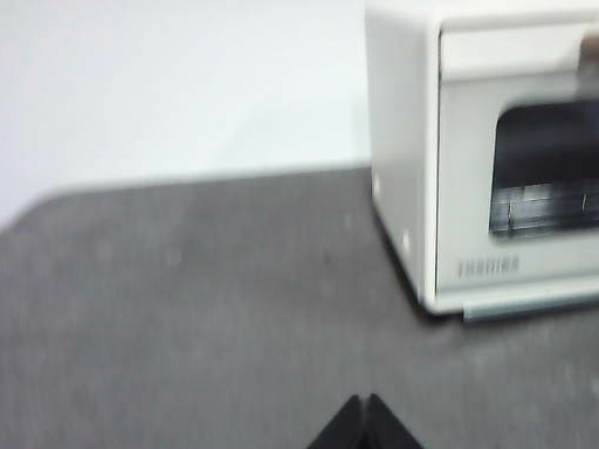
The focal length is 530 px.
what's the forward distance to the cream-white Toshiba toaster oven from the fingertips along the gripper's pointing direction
0.200 m

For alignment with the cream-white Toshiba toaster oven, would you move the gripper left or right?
Right

